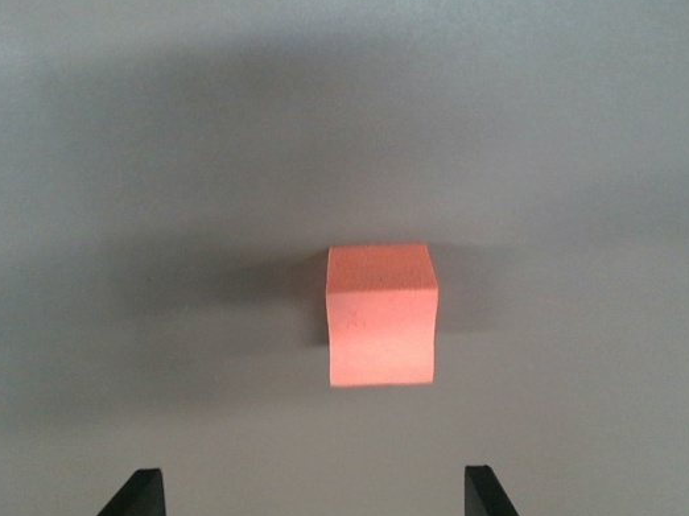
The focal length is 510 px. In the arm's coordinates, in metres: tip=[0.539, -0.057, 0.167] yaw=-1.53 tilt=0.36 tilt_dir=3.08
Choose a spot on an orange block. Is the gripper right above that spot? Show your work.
Orange block: at (382, 293)
Going straight down, the gripper lands at: (334, 300)
Error right in the picture ≈ 0.025 m
Error up in the picture ≈ 0.004 m
Picture right, in the arm's axes = (cos(yaw), sin(yaw)) = (cos(-1.53), sin(-1.53)) = (0.041, -0.999)
Picture up, in the arm's axes = (-sin(yaw), cos(yaw)) = (0.999, 0.041)
Move = error right × picture right + error up × picture up = 0.025 × (0.041, -0.999) + 0.004 × (0.999, 0.041) = (0.005, -0.025) m
New position = tip + move = (0.539, -0.057) + (0.005, -0.025) = (0.544, -0.082) m
Distance to move = √(0.005² + (-0.025)²) = 0.025 m
Lined up (within 0.02 m)? 0.025 ≥ 0.02, so no
